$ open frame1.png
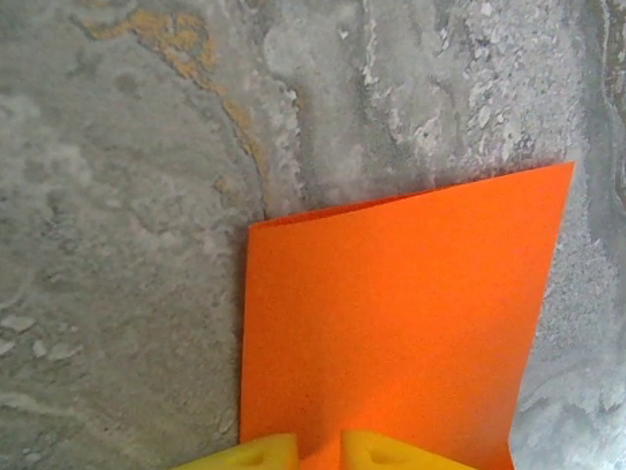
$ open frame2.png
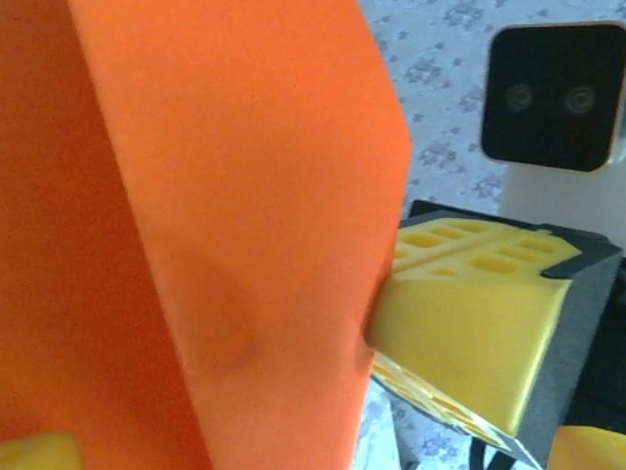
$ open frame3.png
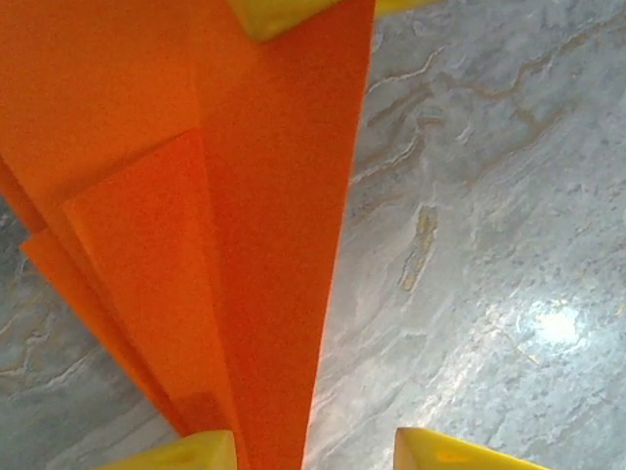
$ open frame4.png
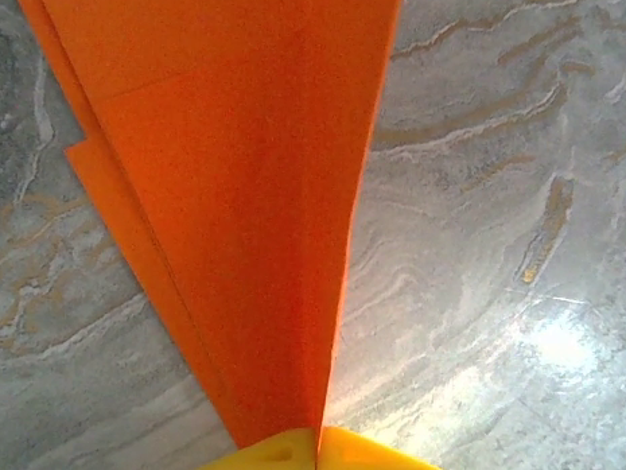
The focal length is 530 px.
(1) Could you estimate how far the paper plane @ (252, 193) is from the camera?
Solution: 9.5 cm
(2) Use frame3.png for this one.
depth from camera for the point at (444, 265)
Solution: 14.5 cm
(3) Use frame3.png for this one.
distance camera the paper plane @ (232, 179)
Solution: 12.0 cm
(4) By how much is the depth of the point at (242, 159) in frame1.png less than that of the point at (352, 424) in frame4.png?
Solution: 2.7 cm
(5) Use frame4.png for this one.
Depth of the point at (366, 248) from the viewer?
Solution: 10.0 cm
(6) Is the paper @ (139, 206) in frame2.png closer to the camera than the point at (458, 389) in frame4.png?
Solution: yep
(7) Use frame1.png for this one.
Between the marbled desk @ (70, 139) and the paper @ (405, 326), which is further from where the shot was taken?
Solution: the paper
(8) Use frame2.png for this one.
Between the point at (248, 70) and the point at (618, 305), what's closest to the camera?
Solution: the point at (248, 70)
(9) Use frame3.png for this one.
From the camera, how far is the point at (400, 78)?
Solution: 15.0 cm
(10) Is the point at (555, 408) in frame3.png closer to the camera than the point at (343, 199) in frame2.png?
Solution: nope
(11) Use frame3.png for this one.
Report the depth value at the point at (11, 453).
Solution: 11.4 cm
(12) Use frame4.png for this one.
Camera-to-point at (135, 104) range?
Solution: 9.2 cm
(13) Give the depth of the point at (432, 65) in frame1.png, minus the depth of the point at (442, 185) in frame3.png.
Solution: -5.9 cm
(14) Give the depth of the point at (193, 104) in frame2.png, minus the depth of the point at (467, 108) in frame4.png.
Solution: -2.6 cm
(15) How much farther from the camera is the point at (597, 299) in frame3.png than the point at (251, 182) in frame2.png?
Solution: 6.8 cm
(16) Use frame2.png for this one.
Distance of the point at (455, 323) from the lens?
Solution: 10.4 cm
